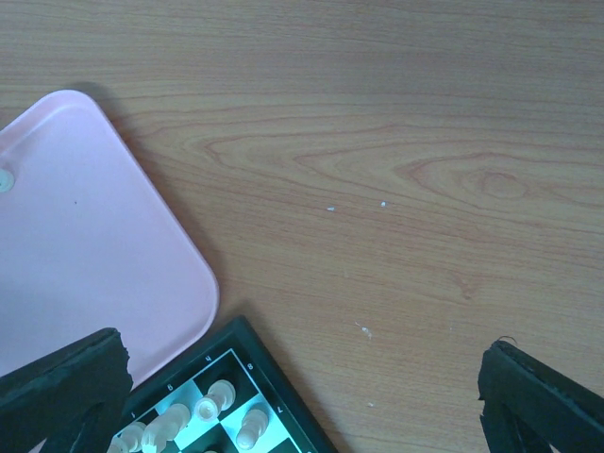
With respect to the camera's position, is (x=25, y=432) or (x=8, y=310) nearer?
(x=25, y=432)

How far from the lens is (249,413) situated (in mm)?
225

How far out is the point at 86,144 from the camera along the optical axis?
0.929ft

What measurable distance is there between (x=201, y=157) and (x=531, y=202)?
0.229 metres

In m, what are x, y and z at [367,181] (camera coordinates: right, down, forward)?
(0.045, -0.030, 0.254)

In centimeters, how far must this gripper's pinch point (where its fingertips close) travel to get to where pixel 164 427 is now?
15.9

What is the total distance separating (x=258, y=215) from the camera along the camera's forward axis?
0.262 meters

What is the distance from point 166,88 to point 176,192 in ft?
0.275

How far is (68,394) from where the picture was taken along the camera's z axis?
7.1cm

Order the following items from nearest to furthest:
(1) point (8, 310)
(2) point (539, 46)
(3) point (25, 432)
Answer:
(3) point (25, 432), (2) point (539, 46), (1) point (8, 310)

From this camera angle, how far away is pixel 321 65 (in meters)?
0.269

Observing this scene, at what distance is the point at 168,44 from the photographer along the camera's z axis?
0.288 metres

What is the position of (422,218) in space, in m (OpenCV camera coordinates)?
(0.080, -0.005, 0.246)

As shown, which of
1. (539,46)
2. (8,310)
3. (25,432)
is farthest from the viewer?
(8,310)

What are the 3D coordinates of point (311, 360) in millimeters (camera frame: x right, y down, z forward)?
(6, 90, 245)

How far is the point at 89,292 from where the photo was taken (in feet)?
0.882

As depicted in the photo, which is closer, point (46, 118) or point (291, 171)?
point (291, 171)

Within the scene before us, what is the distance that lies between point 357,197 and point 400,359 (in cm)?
11.0

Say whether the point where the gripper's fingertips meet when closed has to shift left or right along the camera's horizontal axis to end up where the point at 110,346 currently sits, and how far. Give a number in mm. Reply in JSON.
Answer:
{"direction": "left", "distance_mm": 45}

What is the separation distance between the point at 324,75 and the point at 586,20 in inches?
7.04

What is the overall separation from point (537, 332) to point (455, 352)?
0.052m

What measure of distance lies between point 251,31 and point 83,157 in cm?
16.1

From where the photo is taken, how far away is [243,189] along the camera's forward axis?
0.265 metres

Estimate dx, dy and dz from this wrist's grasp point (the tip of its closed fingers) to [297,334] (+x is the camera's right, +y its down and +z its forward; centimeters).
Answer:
(-0.4, 3.9, 15.3)

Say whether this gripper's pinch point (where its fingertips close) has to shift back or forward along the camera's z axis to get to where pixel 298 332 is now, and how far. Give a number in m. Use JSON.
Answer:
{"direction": "forward", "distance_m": 0.153}

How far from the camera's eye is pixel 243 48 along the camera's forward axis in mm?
279

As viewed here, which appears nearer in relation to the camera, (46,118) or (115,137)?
(115,137)
